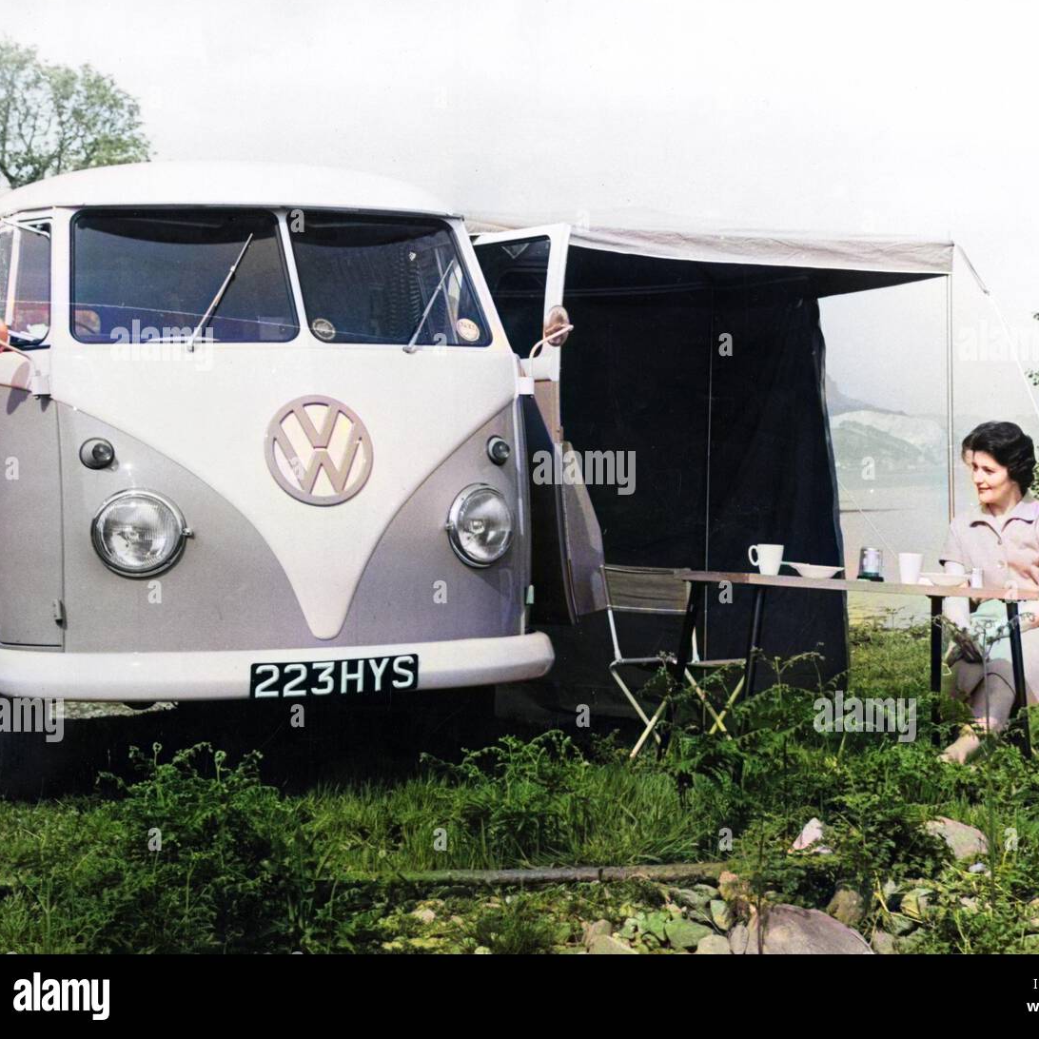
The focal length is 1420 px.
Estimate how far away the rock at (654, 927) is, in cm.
400.0
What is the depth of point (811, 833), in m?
4.305
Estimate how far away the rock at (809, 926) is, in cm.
381.2
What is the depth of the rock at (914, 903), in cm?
398.6
